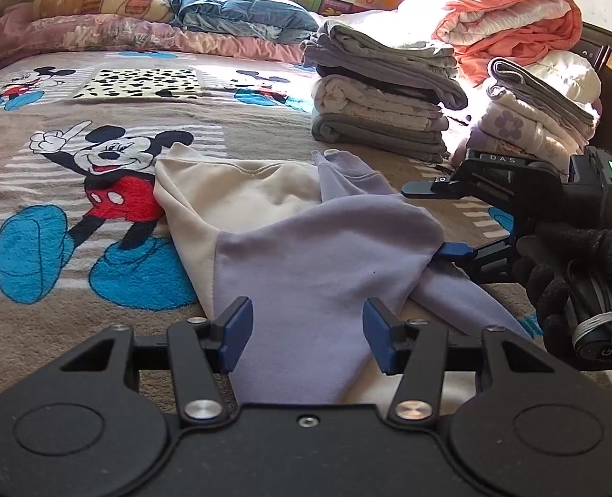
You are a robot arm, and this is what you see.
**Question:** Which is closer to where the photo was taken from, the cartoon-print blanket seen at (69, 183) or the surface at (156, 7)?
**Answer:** cartoon-print blanket seen at (69, 183)

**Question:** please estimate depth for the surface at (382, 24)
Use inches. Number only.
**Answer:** 49.4

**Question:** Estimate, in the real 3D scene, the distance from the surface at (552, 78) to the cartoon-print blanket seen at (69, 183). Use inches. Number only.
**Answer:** 43.1

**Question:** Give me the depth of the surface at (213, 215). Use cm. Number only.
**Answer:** 31.0

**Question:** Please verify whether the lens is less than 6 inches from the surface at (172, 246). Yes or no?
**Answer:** no

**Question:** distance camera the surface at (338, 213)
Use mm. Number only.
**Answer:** 309

